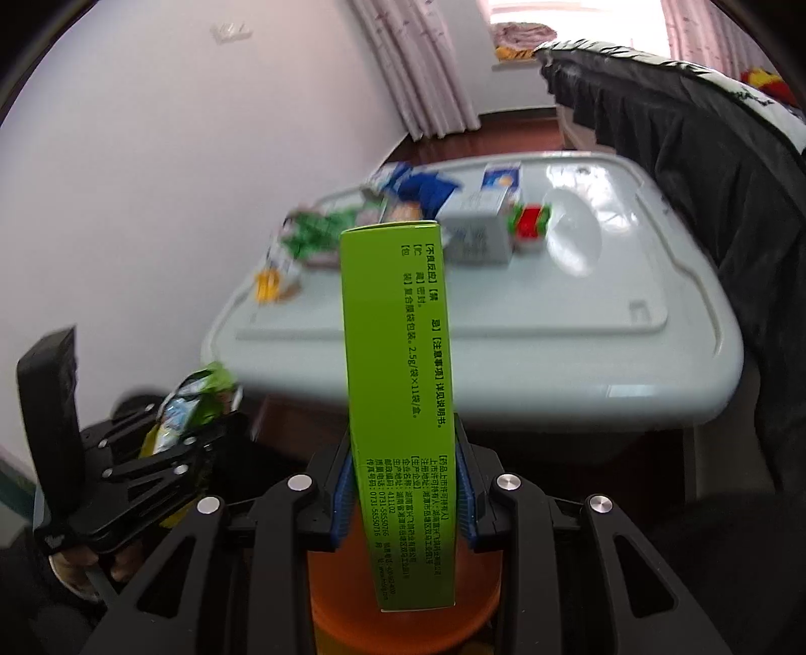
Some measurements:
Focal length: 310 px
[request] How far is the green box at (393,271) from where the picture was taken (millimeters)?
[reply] 83 millimeters.
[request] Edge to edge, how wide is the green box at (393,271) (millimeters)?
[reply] 29 millimeters.
